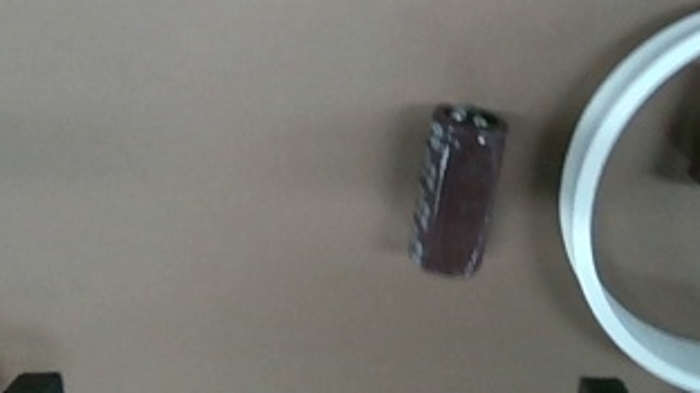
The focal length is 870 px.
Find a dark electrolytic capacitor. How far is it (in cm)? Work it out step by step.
Pixel: (454, 187)
Endpoints: (440, 272), (473, 109)
Size in the image = √((473 − 440)² + (272 − 109)²) = 166 px
Physical size ≈ 6.4 cm
Distance from the camera = focal length × physical size / size in the image = 870 × 6.4 / 166 = 33.5 cm
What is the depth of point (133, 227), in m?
0.36
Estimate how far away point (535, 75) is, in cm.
34.3
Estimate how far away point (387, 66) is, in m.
0.34
